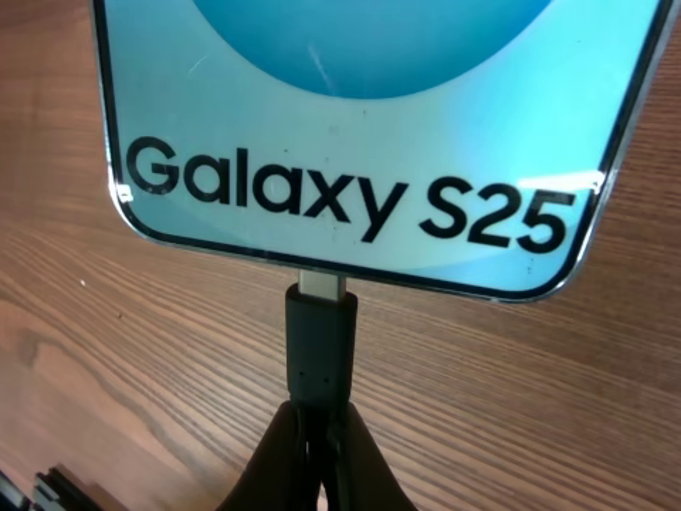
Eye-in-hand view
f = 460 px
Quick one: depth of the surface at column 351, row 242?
Roughly 68 millimetres
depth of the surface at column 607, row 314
Roughly 229 millimetres
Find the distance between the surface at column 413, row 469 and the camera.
Roughly 275 millimetres
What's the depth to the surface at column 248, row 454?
Roughly 336 millimetres
